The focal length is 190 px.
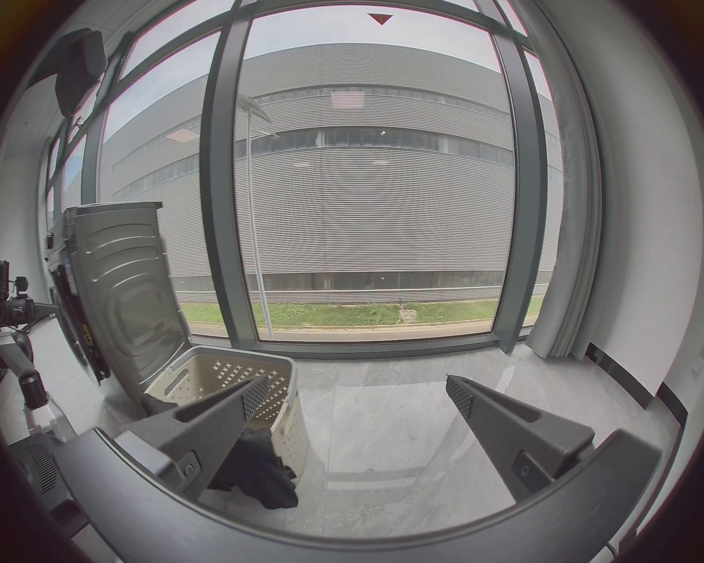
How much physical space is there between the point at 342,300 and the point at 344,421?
53.1 cm

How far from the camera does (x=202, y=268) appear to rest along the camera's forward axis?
0.85 metres

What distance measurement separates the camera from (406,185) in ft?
2.47

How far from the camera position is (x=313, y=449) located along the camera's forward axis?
1.610ft

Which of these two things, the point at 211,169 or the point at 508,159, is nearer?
the point at 211,169

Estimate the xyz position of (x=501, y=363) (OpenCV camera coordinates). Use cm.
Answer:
(79.3, 43.6, 80.6)

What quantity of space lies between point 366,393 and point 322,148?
1046mm

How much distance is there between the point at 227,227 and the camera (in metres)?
0.73

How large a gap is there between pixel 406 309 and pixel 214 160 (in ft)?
3.63

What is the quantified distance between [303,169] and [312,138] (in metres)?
0.14

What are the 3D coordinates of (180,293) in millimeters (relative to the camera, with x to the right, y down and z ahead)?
(-1020, 72, 893)

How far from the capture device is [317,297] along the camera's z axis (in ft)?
3.01

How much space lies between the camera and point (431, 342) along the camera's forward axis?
975 millimetres

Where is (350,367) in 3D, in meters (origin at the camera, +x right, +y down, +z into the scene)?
(-0.009, 0.424, 0.892)

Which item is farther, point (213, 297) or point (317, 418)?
point (213, 297)

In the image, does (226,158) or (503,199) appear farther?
(503,199)

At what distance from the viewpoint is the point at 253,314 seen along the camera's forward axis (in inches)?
37.07

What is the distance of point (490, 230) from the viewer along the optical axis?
2.687ft

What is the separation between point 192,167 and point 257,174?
0.39 meters

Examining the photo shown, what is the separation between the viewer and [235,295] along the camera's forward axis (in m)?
0.80

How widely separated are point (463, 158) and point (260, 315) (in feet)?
4.18
